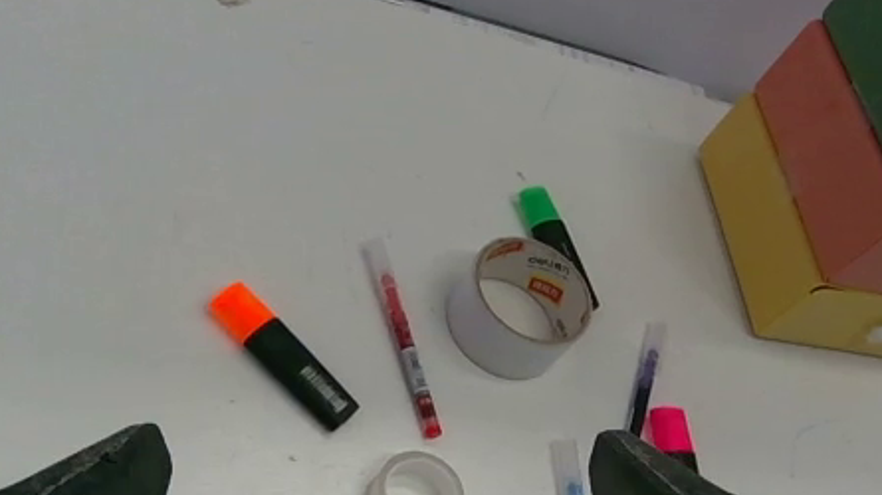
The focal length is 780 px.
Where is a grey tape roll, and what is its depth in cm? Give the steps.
Position in the image: (522, 262)
Edge pixels: (467, 356), (565, 258)
Size in the image = √((565 − 467)² + (356 − 258)²) = 139 px
True size ≈ 9.6 cm
Distance = focal length × true size / size in the image = 780 × 9.6 / 139 = 53.9 cm
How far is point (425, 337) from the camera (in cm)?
50.7
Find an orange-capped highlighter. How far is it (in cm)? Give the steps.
Position in the image: (244, 315)
Edge pixels: (220, 292), (346, 418)
Size in the image = √((346 − 220)² + (418 − 292)²) = 178 px
True size ≈ 10.5 cm
Distance = focal length × true size / size in the image = 780 × 10.5 / 178 = 46.0 cm
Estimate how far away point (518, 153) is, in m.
0.629
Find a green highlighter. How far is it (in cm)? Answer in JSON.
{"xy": [540, 212], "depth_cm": 57.9}
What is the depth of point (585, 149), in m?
0.660
